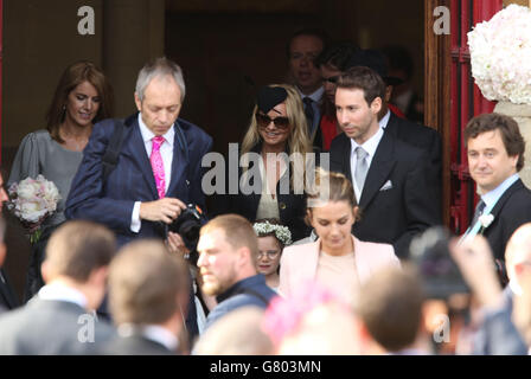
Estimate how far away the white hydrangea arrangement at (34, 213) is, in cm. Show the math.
Edges: (36, 176), (36, 242)
True span ~ 36.7 cm
Apparent span = 242 - 176 = 66 px
Focal length ~ 2360 px
Depth = focal length * true span / apparent span = 2360 * 36.7 / 66 = 1312.3 cm
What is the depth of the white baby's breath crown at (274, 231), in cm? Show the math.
Edges: (253, 225), (292, 239)
True span ~ 22.6 cm
Apparent span = sqrt((292 - 253)**2 + (239 - 225)**2) = 41 px
Depth = focal length * true span / apparent span = 2360 * 22.6 / 41 = 1300.9 cm
